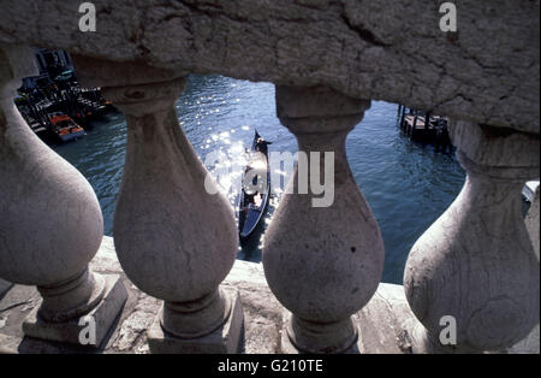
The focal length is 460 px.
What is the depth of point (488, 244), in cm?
86.3
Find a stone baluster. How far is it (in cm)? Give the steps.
Location: (170, 214)
Opposite edges: (129, 63), (208, 352)
Size in pixels = √((208 − 129)² + (352 − 63)²) = 300 px
Real size ≈ 65.0 cm
Depth = focal length × real size ÷ size in pixels = 460 × 65.0 ÷ 300 = 99.7 cm
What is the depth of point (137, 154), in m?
0.965
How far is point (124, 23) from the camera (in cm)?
78.6
